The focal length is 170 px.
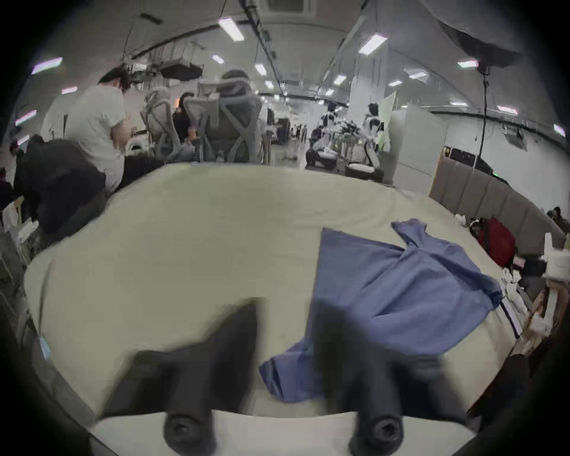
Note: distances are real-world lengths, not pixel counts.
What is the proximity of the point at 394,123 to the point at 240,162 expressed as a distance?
3.46m

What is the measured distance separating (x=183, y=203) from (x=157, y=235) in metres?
0.18

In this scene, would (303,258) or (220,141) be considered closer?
(303,258)

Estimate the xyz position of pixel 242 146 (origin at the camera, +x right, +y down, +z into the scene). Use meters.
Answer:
(-0.298, -0.570, 1.065)

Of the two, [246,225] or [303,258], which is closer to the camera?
[303,258]

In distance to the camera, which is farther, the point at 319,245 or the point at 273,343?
the point at 319,245

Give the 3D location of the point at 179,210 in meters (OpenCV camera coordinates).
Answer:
(-0.316, -0.055, 0.439)

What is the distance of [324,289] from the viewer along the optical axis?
0.26m

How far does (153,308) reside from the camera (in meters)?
0.18

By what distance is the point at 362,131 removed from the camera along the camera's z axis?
2.34 metres

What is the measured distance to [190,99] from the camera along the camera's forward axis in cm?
70.6

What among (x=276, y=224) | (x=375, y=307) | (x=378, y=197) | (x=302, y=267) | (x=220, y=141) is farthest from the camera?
(x=220, y=141)

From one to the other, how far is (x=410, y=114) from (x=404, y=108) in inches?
8.11

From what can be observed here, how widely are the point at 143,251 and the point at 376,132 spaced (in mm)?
3229

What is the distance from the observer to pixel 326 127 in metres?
3.15

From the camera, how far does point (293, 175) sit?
0.85 meters

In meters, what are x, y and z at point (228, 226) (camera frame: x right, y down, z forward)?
(-0.136, -0.004, 0.389)

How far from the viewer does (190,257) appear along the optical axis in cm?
28.8

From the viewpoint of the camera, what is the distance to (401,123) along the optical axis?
7.646ft

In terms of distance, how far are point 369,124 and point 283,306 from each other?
10.378 ft

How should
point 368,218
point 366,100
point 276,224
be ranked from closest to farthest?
point 276,224
point 368,218
point 366,100

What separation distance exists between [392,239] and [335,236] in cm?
18.1

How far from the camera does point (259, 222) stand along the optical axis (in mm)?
418
